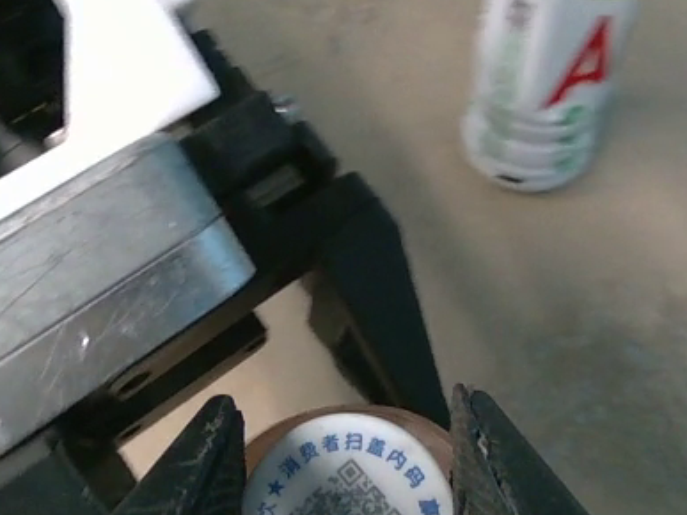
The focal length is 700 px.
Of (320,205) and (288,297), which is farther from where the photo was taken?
(288,297)

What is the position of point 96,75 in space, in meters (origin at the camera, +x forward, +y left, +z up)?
(0.094, 0.034, 0.025)

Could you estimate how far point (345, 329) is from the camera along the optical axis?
16.8cm

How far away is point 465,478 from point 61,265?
0.06 m

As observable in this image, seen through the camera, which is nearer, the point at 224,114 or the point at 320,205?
the point at 224,114

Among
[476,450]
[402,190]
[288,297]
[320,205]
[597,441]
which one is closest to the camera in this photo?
[476,450]

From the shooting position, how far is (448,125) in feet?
1.25

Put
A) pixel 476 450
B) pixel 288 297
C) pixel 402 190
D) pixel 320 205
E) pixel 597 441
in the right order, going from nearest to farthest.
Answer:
pixel 476 450 < pixel 320 205 < pixel 597 441 < pixel 288 297 < pixel 402 190

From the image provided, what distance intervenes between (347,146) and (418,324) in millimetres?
235

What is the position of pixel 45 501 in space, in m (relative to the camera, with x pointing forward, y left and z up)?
(0.133, 0.056, -0.045)

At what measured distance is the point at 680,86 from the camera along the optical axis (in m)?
0.39

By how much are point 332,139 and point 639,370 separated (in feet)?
0.63

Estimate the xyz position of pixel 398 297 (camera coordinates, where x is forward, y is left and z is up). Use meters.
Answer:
(0.154, -0.012, -0.008)

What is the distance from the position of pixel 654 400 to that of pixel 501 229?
10.2cm

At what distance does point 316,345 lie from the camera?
324 mm

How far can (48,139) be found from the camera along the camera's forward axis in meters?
0.16

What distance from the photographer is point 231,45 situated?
16.57 inches

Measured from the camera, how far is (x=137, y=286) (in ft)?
0.28

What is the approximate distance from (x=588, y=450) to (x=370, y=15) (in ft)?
0.92

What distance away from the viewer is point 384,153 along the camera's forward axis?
37.4cm

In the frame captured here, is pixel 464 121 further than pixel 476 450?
Yes

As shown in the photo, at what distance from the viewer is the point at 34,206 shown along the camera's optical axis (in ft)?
0.27

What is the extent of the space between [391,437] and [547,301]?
0.821 ft
